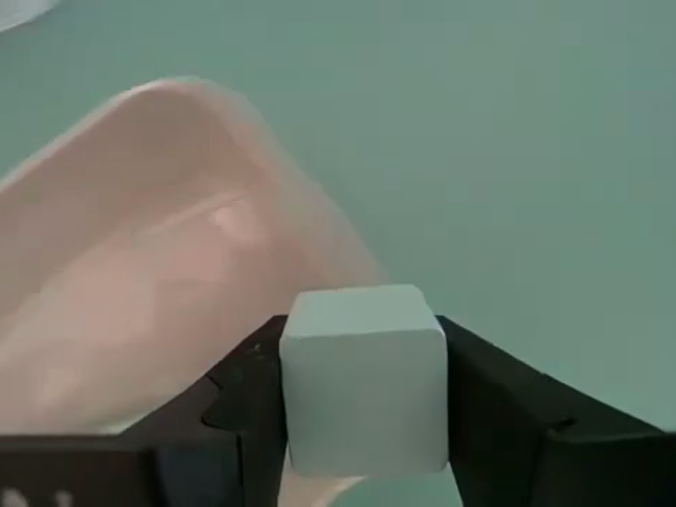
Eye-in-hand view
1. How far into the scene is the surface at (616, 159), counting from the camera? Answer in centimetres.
The camera is 25.7 cm from the surface at (616, 159).
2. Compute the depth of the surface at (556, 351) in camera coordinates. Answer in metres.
Roughly 0.247 m.
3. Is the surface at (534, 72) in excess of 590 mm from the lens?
No
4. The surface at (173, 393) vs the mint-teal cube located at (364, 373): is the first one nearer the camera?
No
